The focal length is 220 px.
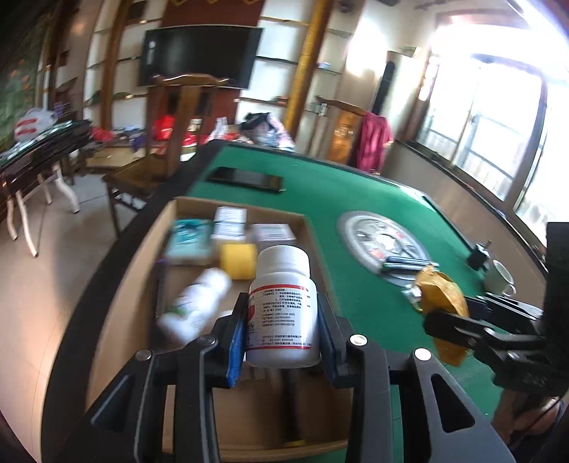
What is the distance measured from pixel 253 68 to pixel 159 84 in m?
1.480

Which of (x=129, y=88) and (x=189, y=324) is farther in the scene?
(x=129, y=88)

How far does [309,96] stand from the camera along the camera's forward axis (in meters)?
1.770

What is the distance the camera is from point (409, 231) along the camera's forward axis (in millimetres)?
465

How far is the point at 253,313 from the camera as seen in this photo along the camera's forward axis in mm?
95

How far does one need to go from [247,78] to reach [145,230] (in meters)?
1.985

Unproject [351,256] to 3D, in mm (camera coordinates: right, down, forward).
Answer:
(109, 24, 337)

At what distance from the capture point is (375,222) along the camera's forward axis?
0.449m

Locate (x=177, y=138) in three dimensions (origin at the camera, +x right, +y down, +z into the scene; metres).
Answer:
(-0.450, -0.439, 0.787)

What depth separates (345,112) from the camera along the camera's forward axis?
1144 mm

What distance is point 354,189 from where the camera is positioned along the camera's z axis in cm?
57.4

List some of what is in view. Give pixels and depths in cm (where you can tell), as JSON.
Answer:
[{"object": "white mug", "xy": [499, 278]}, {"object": "yellow roll", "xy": [238, 261], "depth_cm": 21.8}, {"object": "teal packet", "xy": [190, 242], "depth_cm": 24.0}, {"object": "white pill bottle", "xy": [283, 306], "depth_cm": 9.1}, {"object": "black phone", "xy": [247, 179], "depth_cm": 44.5}, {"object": "cardboard box", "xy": [305, 228], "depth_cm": 30.8}]

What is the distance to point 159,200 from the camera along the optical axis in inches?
12.89

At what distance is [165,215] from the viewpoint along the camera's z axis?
0.845 ft

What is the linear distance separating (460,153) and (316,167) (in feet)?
4.765

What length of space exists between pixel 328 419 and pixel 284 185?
1.461ft

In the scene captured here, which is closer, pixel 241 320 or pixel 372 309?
pixel 241 320

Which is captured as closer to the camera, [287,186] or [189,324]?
[189,324]
